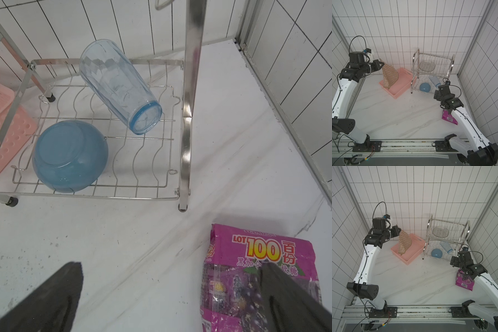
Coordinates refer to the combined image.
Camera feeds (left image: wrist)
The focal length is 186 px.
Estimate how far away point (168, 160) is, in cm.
36.5
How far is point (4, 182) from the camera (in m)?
0.356
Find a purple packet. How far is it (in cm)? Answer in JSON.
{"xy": [257, 249], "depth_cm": 24.5}
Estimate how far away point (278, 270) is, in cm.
8.5
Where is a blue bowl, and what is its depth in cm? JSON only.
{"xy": [70, 155], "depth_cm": 26.5}
